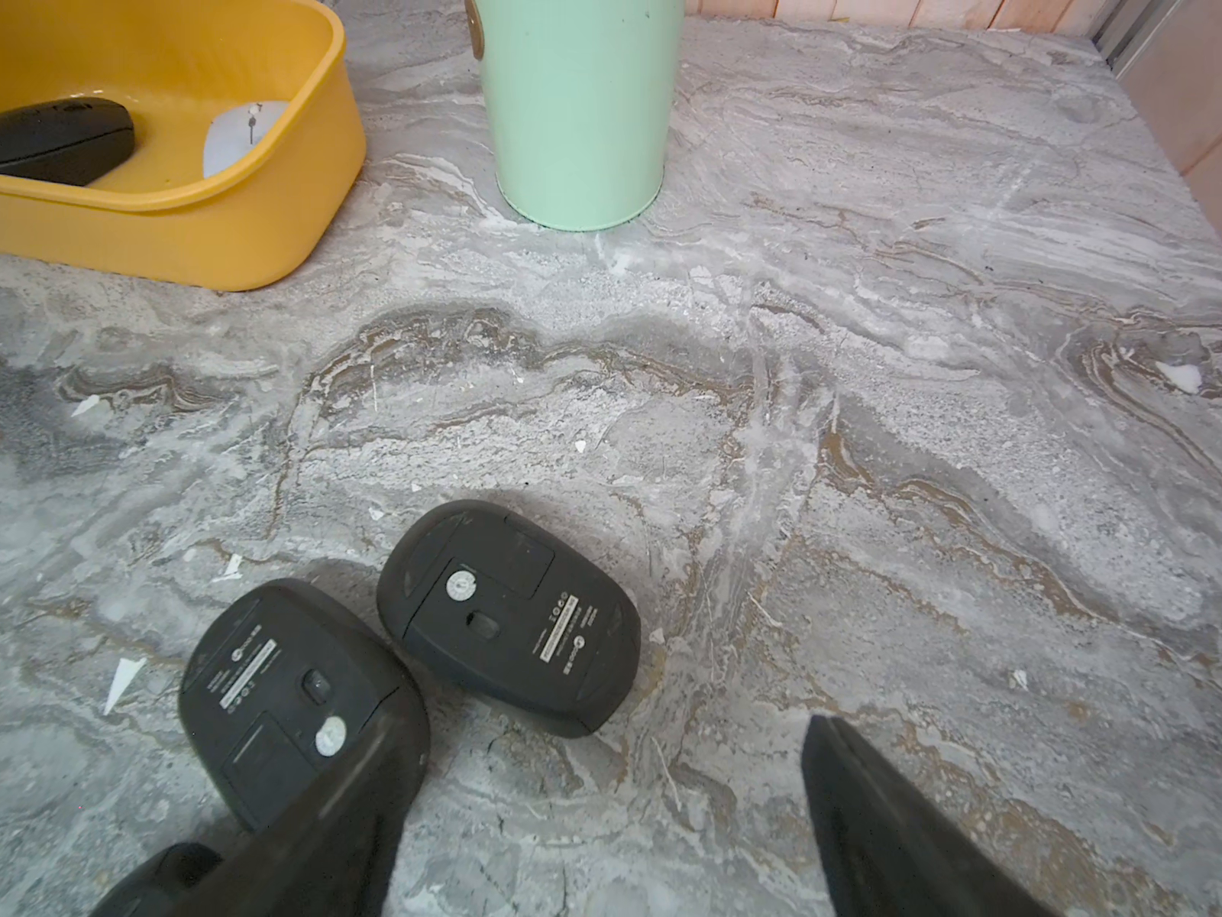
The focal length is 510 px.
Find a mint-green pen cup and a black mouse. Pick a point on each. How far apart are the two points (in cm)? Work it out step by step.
Mint-green pen cup: pixel (577, 59), depth ≈ 23.6 cm
Black mouse: pixel (496, 603), depth ≈ 18.6 cm
Difference in the image plane ≈ 22.1 cm
Depth difference = 23.6 - 18.6 = 5.0 cm
Distance = √(difference in the image plane² + depth difference²) = √(22.1² + 5.0²) = 22.7 cm
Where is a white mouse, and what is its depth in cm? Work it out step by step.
Position in the image: (236, 131)
Edge pixels: (203, 159), (273, 101)
Size in the image = √((273 - 203)² + (159 - 101)²) = 91 px
True size ≈ 5.5 cm
Distance = focal length × true size / size in the image = 510 × 5.5 / 91 = 30.8 cm
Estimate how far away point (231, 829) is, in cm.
18.0
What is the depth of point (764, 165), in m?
0.34
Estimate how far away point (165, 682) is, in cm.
20.0
